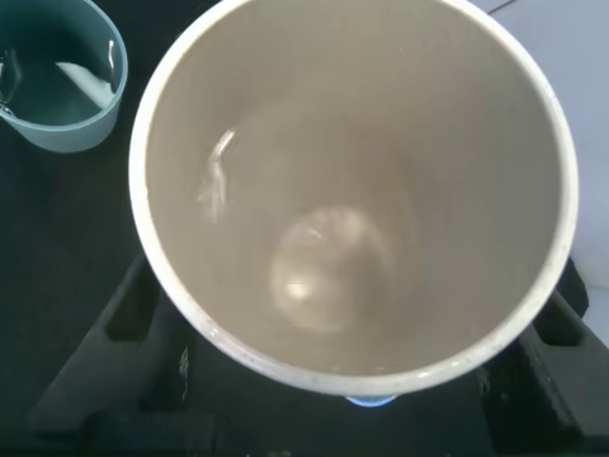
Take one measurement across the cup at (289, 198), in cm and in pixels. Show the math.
Real span ≈ 8.0 cm
Endpoints: (132, 198), (575, 198)
Span in the image = 575 - 132 = 443 px
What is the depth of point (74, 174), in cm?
29.2
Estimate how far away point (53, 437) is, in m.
0.06
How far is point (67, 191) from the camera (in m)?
0.29
